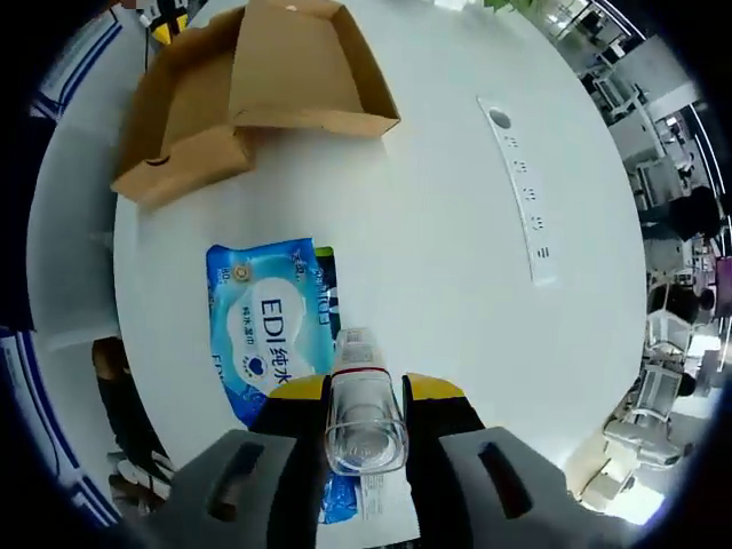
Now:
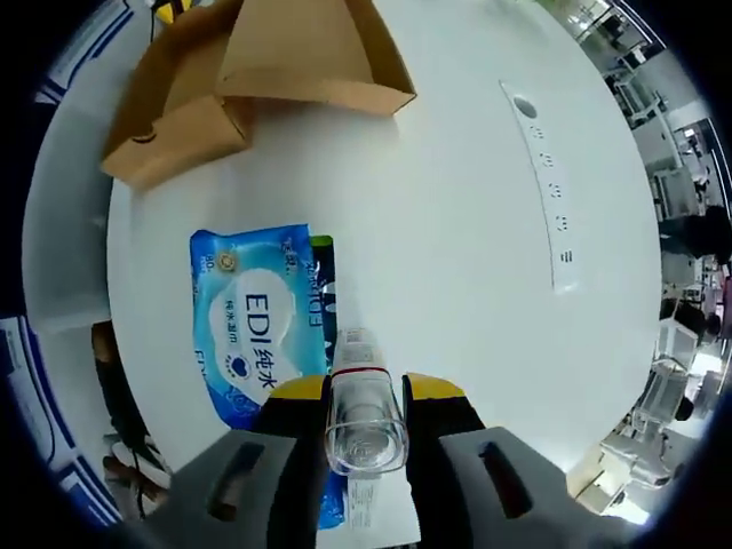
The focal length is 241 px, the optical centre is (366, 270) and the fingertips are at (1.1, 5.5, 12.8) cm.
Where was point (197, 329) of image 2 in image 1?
[214, 335]
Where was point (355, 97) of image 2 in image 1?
[347, 125]
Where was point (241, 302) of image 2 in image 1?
[257, 307]
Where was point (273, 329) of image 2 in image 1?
[287, 330]
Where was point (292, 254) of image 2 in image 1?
[301, 263]
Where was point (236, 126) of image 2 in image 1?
[243, 150]
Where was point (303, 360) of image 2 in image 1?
[315, 356]
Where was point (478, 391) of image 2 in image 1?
[474, 386]
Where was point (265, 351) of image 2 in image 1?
[281, 350]
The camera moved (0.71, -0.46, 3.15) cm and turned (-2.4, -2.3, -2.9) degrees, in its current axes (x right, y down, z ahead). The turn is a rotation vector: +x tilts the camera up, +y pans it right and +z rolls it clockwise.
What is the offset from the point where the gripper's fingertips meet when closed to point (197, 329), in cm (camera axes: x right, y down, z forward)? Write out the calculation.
In image 1: (214, 335)
Lens distortion: too large to triangulate
Estimated depth: about 16.1 cm
Right of the camera: about -14.2 cm
Down from the camera: about 5.0 cm
Offset = (right, down, depth) - fingertips = (-14.2, 5.0, 16.1) - (1.1, 5.5, 12.8) = (-15.3, -0.5, 3.3) cm
Between the fingers? no
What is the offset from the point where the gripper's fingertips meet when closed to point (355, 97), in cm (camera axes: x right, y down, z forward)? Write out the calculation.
In image 1: (347, 125)
Lens distortion: too large to triangulate
Estimated depth: about 15.4 cm
Right of the camera: about -0.9 cm
Down from the camera: about -13.6 cm
Offset = (right, down, depth) - fingertips = (-0.9, -13.6, 15.4) - (1.1, 5.5, 12.8) = (-2.0, -19.1, 2.6) cm
Between the fingers? no
